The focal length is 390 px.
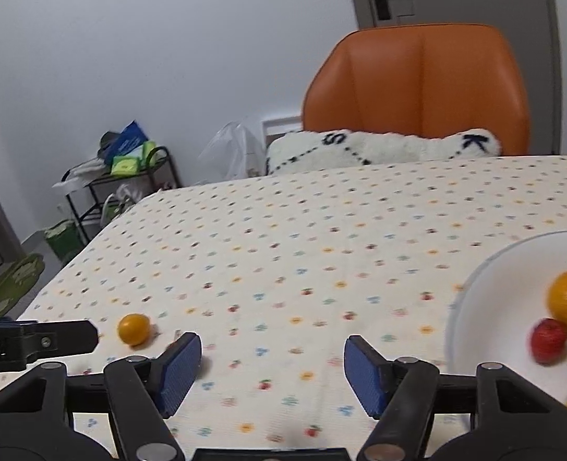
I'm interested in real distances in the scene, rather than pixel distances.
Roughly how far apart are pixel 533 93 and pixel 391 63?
109.9 centimetres

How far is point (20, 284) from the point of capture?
6.510 ft

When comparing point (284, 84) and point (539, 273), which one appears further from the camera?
point (284, 84)

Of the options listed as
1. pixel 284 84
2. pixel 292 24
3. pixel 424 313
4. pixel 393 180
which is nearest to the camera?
pixel 424 313

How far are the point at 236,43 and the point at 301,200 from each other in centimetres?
140.1

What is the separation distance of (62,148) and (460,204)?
2301mm

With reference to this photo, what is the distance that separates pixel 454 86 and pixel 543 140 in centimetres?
117.9

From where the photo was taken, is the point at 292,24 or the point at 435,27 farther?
the point at 292,24

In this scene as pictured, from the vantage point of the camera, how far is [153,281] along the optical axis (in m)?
0.346

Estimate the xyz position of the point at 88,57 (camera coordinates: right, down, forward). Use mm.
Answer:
(-1002, -916, 1706)

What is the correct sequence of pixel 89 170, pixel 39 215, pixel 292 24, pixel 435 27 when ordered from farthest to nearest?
1. pixel 39 215
2. pixel 89 170
3. pixel 292 24
4. pixel 435 27

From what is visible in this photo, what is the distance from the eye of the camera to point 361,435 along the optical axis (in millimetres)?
176

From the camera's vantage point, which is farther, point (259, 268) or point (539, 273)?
point (259, 268)

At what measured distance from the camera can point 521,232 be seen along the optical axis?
284mm

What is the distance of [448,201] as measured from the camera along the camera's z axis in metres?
0.359

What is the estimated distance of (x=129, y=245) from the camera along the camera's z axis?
1.400ft

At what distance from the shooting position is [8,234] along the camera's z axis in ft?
7.286

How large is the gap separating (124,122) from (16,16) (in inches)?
40.76

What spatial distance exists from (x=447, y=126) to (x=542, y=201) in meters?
0.416

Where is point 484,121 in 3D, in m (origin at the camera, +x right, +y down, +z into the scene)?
(0.356, -0.195, 0.608)

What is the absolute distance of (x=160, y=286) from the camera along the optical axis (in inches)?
13.24

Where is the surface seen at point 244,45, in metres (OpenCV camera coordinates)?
(-0.163, -0.810, 1.564)

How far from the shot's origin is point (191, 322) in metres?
0.284
